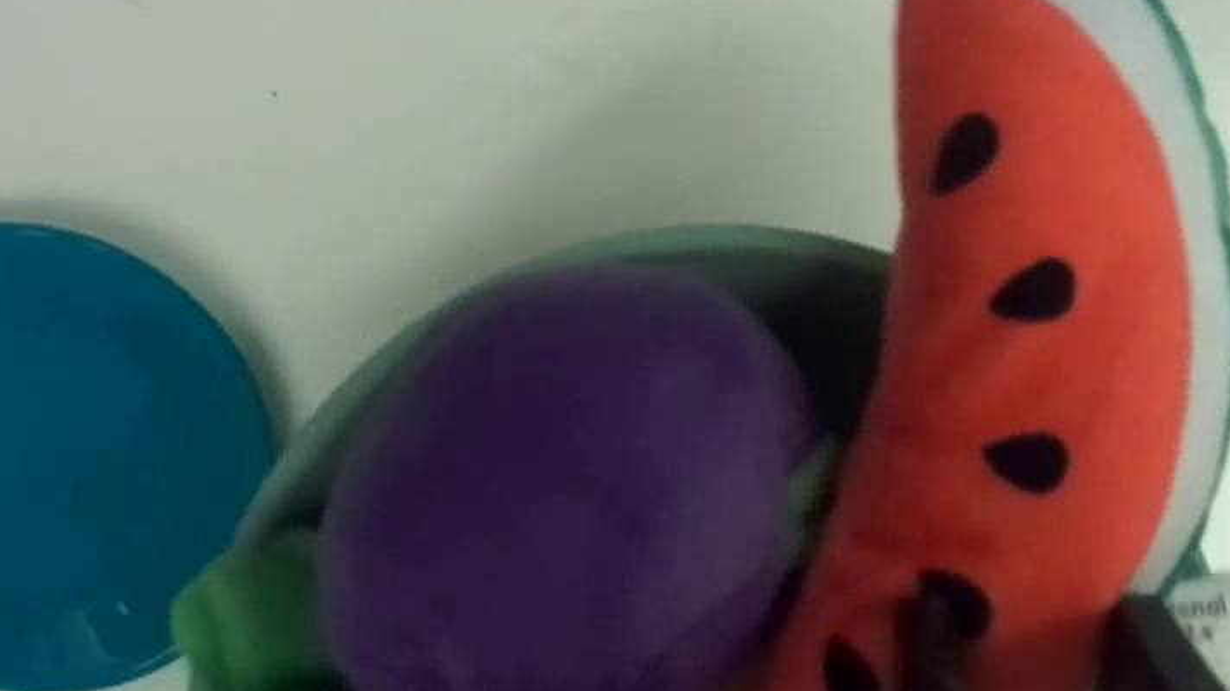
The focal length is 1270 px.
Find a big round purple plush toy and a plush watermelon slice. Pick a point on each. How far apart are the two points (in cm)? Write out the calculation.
Big round purple plush toy: at (560, 524), depth ≈ 15.3 cm
Plush watermelon slice: at (1030, 472), depth ≈ 15.1 cm
Offset in the image plane ≈ 5.7 cm
Depth offset = 15.3 - 15.1 = 0.2 cm
Total distance = √(offset in the image plane² + depth offset²) = √(5.7² + 0.2²) = 5.7 cm
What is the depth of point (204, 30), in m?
0.265
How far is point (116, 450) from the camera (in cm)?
27.1
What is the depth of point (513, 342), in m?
0.159
